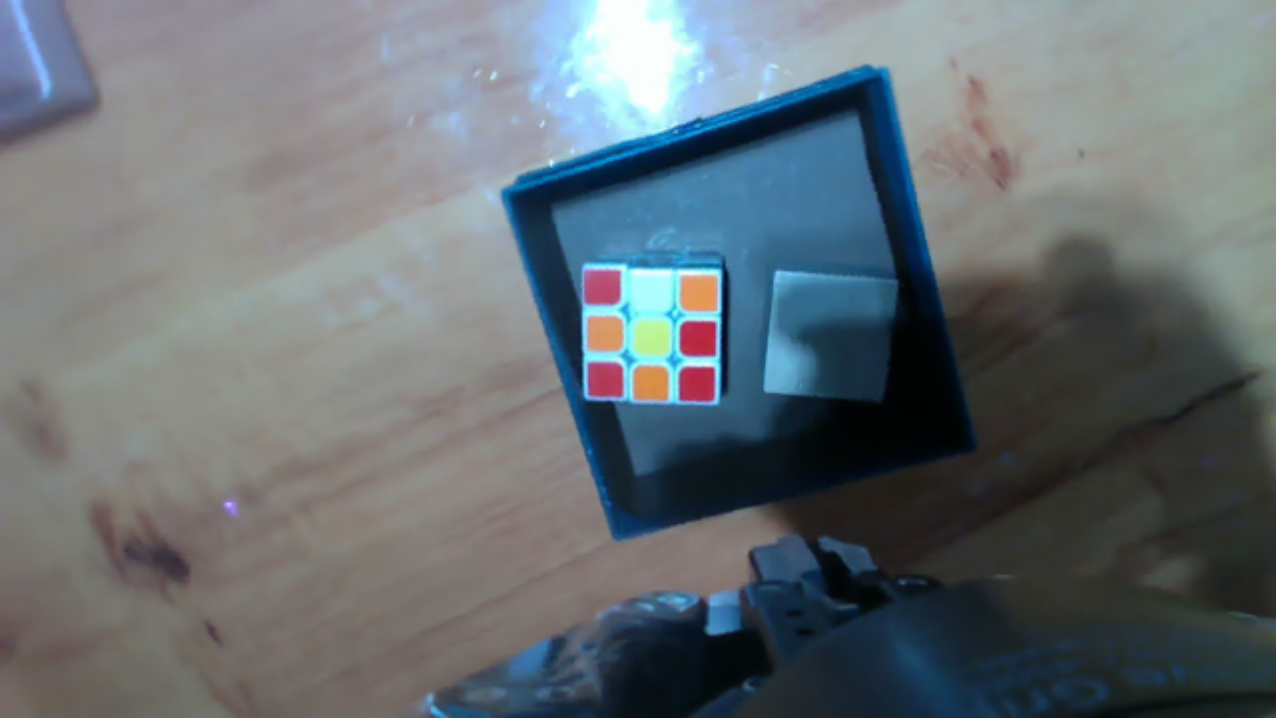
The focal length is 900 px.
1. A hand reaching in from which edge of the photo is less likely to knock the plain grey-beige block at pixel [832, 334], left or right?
left
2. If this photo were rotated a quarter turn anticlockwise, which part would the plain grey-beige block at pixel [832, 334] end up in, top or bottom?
top
